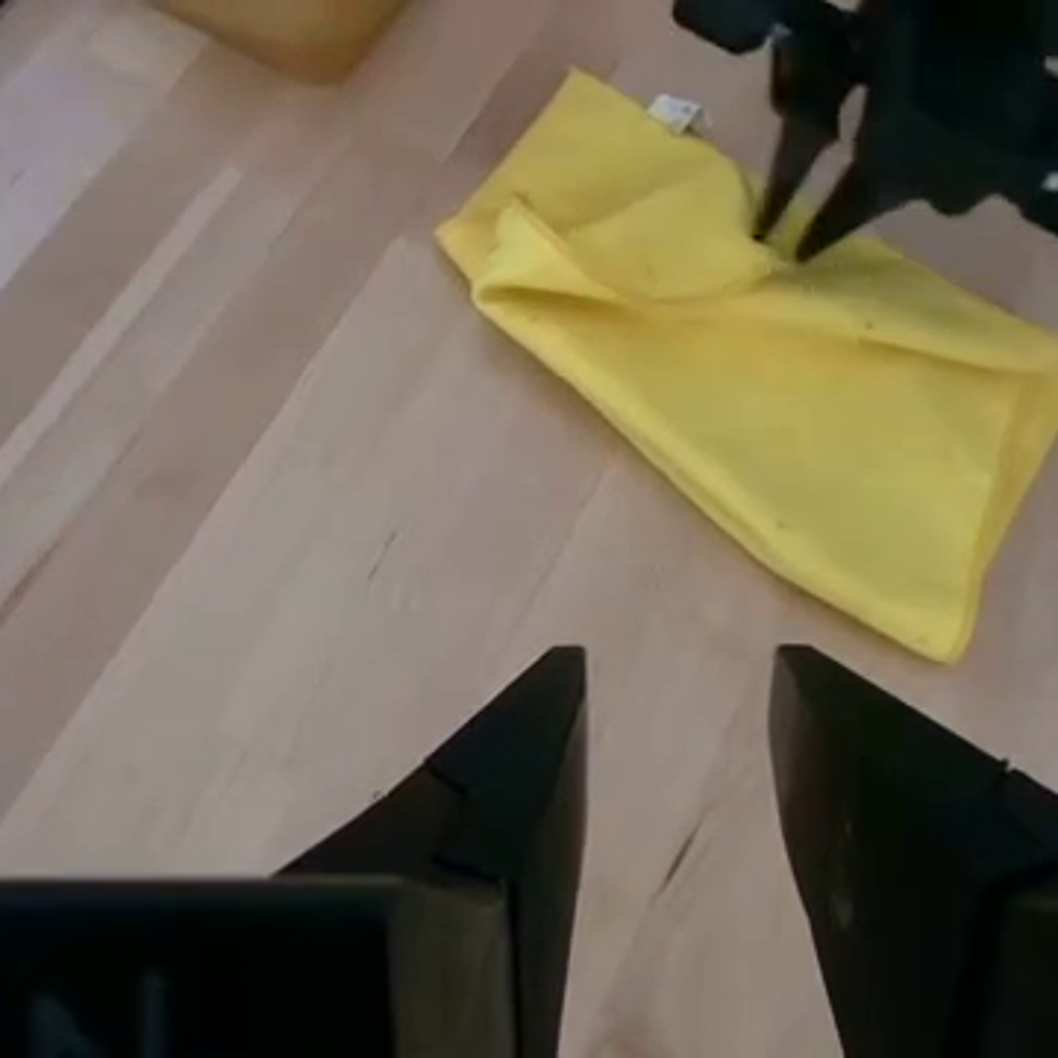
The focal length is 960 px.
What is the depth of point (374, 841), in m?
0.064
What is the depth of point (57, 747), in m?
0.370
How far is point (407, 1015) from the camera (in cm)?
3.8
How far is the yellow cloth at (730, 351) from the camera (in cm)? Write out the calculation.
Physical size: about 29.1 cm
Edges: (462, 211), (1019, 503)
Size in pixels = sqrt((1019 - 462)^2 + (503 - 211)^2) = 629 px
Depth = focal length * physical size / size in pixels = 960 * 29.1 / 629 = 44.4 cm
